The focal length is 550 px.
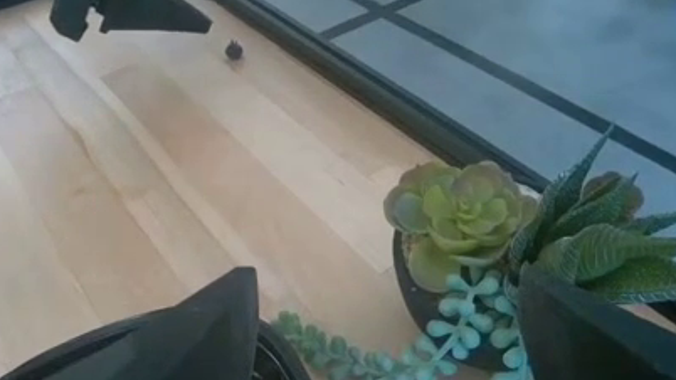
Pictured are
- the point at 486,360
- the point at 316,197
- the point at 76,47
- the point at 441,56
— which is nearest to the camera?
the point at 486,360

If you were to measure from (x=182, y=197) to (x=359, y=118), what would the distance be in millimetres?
145

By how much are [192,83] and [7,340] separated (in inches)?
9.80

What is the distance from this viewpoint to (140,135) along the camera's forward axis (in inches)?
16.32

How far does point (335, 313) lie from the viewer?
29.8 cm

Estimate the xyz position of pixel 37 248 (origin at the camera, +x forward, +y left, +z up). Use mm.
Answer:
(337, 187, -36)

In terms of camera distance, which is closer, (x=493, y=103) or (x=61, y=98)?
(x=61, y=98)

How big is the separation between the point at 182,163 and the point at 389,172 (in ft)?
0.479

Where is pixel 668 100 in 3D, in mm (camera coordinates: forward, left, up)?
(1806, -1086, 295)

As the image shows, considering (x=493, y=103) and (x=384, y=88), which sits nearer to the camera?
(x=384, y=88)

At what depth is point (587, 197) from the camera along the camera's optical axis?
0.709ft

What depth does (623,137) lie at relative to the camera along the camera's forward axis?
5.510ft

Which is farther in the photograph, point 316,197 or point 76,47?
point 76,47

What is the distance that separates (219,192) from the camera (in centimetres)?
36.9

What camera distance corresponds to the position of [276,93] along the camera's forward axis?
44.9 cm

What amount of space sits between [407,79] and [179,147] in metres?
1.606

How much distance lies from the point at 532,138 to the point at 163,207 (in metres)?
1.510

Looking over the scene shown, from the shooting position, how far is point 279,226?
1.135ft

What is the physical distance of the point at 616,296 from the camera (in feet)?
0.673

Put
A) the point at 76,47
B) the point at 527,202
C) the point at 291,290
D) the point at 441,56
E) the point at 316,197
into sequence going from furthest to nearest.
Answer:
the point at 441,56 > the point at 76,47 > the point at 316,197 > the point at 291,290 > the point at 527,202

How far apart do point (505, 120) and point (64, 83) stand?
1.502m

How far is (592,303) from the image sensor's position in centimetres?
8.8

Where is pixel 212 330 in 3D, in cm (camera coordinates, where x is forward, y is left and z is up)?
(8.2, 1.9, -2.1)
